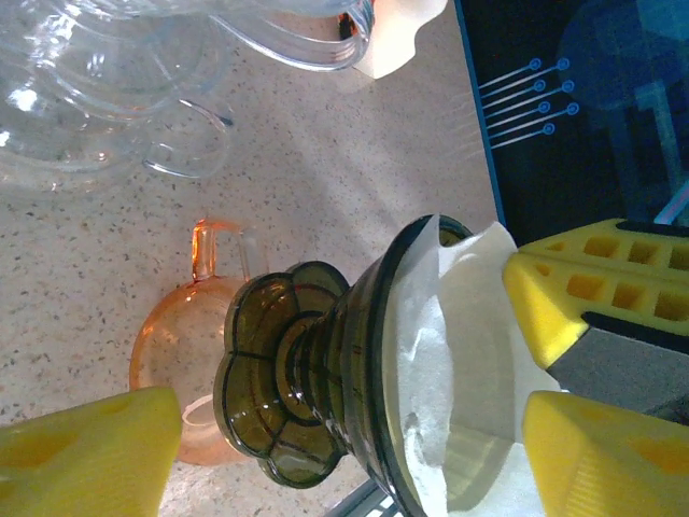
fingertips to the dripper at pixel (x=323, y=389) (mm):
53
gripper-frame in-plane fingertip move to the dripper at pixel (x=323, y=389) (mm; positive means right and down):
[-9, 33]
